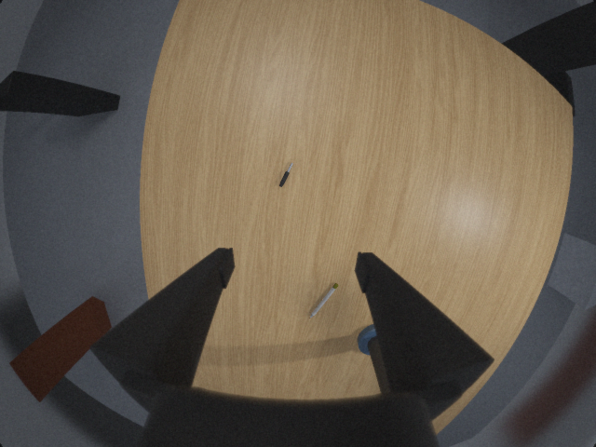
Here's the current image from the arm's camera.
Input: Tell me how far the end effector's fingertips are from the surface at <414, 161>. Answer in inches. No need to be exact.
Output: about 14 inches
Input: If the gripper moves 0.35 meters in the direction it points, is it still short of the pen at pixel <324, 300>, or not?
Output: no
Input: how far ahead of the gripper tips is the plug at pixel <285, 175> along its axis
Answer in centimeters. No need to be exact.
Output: about 28 centimeters
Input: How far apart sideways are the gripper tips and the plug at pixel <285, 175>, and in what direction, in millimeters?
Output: 21 millimeters to the left
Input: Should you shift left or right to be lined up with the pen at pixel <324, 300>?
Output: right
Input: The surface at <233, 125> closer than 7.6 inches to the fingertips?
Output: no
